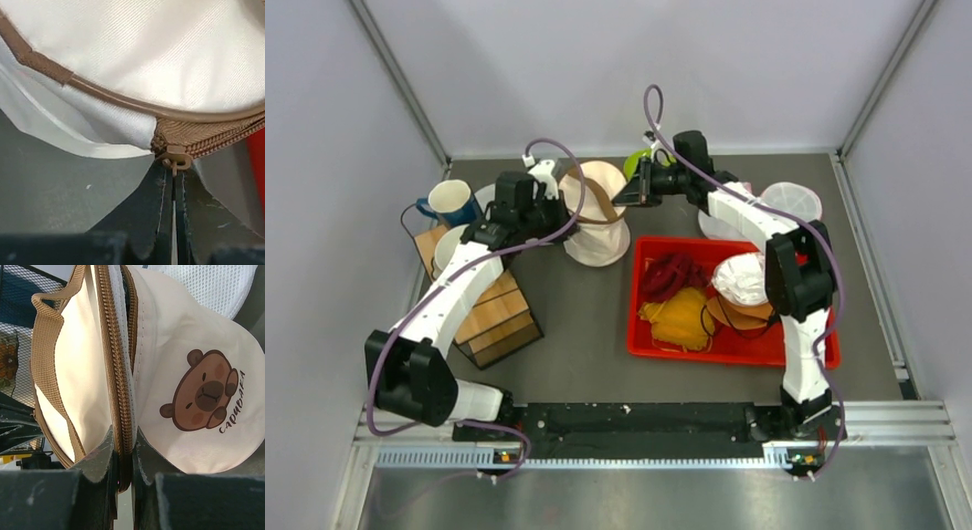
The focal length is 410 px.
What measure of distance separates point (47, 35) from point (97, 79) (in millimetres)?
20

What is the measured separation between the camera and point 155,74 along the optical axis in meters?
0.128

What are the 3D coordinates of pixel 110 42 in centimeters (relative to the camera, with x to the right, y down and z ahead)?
(-0.7, -2.8, 12.6)

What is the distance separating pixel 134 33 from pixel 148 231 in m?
0.068

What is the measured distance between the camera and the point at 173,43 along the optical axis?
0.130 metres

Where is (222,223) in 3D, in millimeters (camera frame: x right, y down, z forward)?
(19, 19, 84)

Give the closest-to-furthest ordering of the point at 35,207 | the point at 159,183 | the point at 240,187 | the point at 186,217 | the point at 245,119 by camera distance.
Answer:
the point at 186,217, the point at 159,183, the point at 245,119, the point at 35,207, the point at 240,187

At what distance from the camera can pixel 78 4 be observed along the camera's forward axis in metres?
0.124

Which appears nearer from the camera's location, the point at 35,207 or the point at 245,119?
the point at 245,119

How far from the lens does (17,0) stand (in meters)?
0.121

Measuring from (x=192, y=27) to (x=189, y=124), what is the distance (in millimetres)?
32

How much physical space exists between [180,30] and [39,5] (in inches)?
1.74

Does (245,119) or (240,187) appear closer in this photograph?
(245,119)

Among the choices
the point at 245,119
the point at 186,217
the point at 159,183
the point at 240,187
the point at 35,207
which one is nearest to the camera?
the point at 186,217

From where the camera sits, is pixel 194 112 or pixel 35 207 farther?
pixel 35 207

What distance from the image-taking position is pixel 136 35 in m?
0.127

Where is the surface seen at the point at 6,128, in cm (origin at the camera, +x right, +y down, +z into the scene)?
(-9.5, -0.4, 31.9)

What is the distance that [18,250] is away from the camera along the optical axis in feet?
0.116

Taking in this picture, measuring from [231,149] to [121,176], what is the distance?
10.3 cm

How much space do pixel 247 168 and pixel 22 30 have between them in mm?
290

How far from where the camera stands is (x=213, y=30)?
0.440 ft

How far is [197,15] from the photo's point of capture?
0.132 metres

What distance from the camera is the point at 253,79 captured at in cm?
14.1
